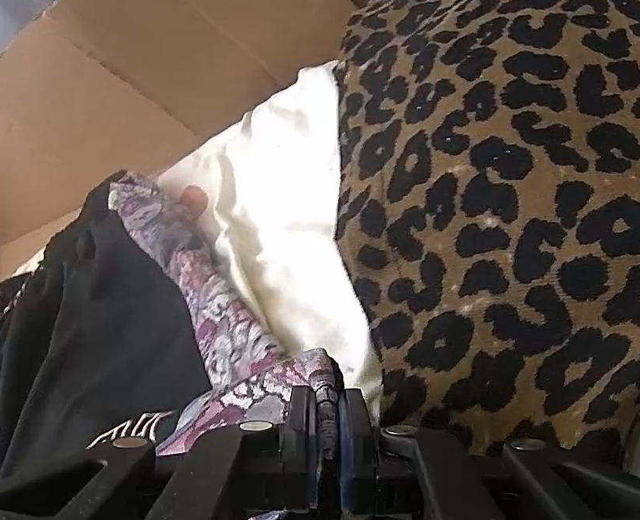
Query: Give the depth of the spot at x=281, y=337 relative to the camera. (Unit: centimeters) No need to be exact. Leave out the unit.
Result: 33
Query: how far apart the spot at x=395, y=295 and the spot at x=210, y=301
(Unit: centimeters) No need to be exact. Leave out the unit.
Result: 15
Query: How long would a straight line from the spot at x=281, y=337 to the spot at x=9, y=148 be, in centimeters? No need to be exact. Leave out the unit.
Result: 54
